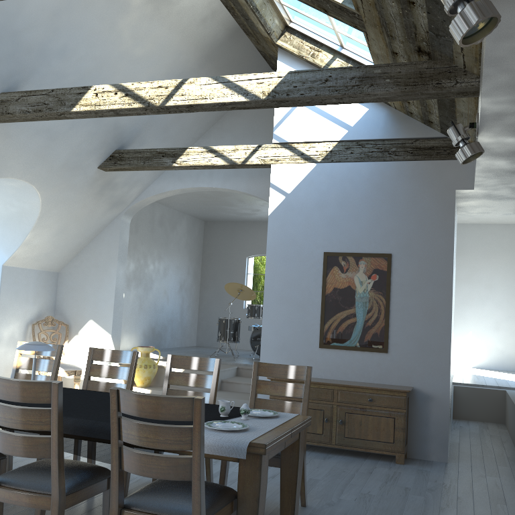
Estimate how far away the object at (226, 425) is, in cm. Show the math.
Edge pixels: (205, 425), (248, 425)
Actual size ~ 24.2 cm
Apparent size = 248 - 205 = 43 px
Focal length ~ 590 px
Distance from the camera = focal length * actual size / apparent size = 590 * 24.2 / 43 = 332.0 cm
